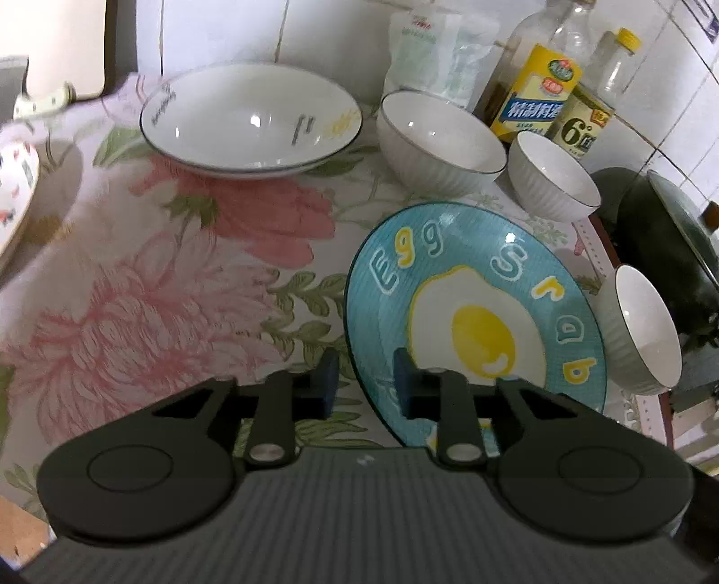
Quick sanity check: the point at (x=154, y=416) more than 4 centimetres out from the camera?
Yes.
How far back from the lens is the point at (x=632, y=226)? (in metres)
0.342 metres, roughly.
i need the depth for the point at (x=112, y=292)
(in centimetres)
Roughly 16.7 centimetres from the viewpoint.
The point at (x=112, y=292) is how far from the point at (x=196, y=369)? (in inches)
About 3.1 inches apart.
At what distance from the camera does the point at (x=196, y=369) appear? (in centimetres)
The camera is 16.1 centimetres from the point at (x=196, y=369).
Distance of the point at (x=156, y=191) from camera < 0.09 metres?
No.
